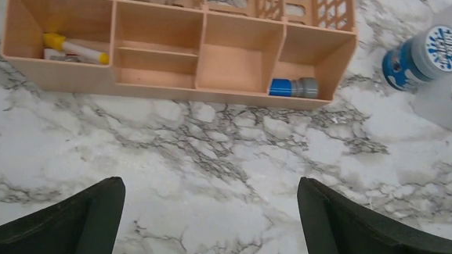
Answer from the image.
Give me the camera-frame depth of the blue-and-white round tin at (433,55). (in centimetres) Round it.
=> 37 cm
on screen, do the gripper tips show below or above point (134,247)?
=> above
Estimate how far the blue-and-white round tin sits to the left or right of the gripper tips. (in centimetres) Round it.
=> 26 cm right
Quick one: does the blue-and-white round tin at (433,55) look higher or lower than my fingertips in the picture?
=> higher
